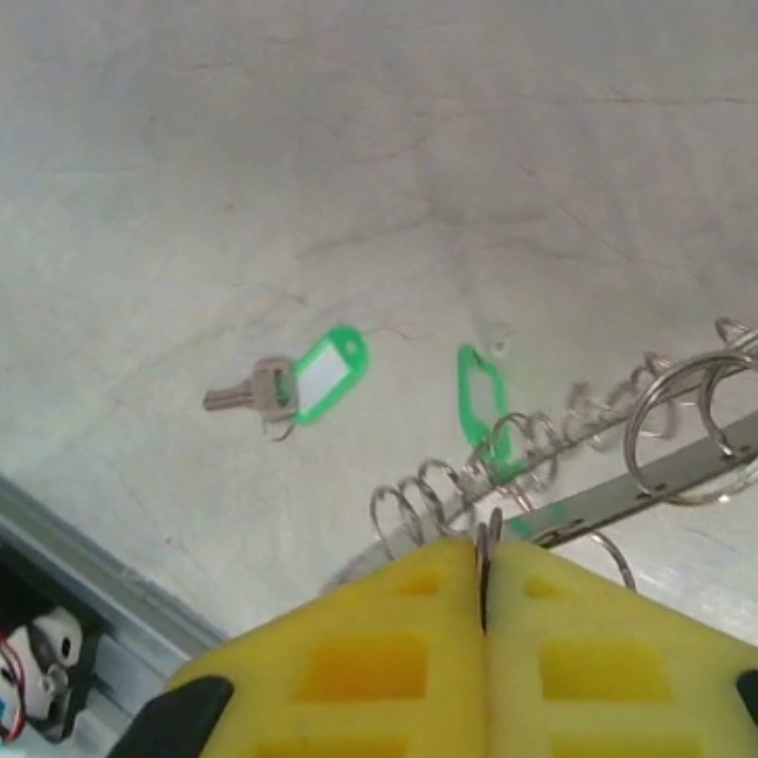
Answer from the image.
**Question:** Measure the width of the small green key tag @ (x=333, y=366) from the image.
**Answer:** 0.9 in

